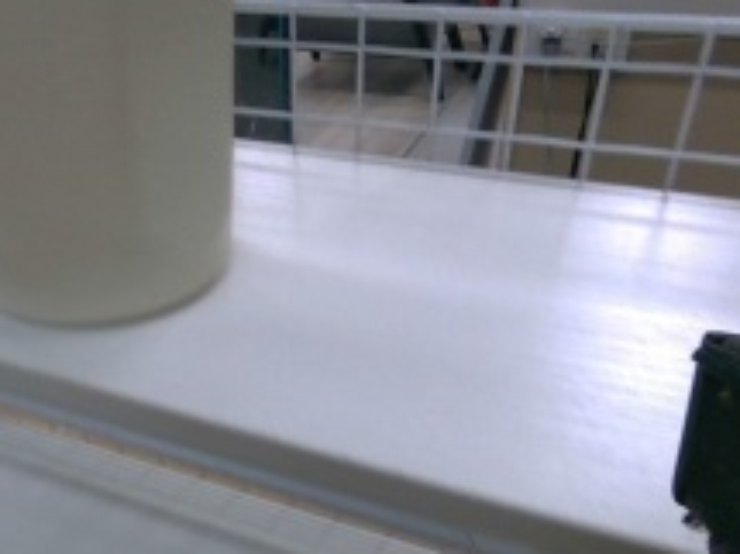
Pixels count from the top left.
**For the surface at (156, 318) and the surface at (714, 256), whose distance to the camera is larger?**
Farther: the surface at (714, 256)

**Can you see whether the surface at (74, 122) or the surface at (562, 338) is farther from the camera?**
The surface at (562, 338), I'd say.

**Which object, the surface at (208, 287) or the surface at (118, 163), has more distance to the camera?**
That would be the surface at (208, 287).

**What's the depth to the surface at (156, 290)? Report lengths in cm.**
About 19.4 centimetres from the camera.

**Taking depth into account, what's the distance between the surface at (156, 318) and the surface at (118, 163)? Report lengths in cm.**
Roughly 4.4 centimetres.

